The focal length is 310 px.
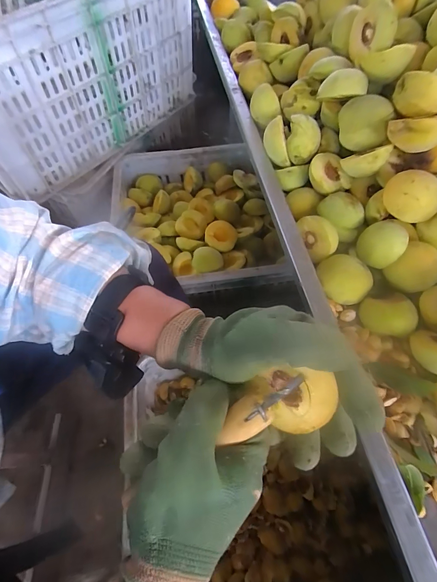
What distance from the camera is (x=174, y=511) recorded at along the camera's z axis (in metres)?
0.163

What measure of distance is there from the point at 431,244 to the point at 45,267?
0.381m

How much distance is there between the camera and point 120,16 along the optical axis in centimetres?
52.7

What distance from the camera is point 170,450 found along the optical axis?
0.595 feet

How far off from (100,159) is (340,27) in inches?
19.74

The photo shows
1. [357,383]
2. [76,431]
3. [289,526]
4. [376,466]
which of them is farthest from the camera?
[76,431]

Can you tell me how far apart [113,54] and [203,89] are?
81.0 centimetres

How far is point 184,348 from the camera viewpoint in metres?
0.228

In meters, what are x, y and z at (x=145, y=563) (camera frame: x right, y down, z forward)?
(-0.038, 0.143, 0.160)

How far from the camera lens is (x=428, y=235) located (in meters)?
0.334

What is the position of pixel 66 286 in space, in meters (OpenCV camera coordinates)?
(-0.120, -0.003, 0.243)

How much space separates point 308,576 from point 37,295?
0.522m

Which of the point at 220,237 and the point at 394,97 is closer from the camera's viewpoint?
the point at 394,97

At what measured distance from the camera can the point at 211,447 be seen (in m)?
0.180

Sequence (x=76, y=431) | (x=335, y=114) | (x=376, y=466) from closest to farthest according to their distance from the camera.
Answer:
(x=376, y=466), (x=335, y=114), (x=76, y=431)

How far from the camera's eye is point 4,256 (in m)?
0.225

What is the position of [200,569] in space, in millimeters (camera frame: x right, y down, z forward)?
(-9, 149, 164)

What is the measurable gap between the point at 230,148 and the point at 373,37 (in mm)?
363

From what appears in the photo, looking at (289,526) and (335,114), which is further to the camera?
(289,526)

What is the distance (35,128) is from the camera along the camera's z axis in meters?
0.527

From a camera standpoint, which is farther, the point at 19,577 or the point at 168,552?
the point at 19,577

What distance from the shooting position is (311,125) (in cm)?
37.7

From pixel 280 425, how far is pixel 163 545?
0.333 feet
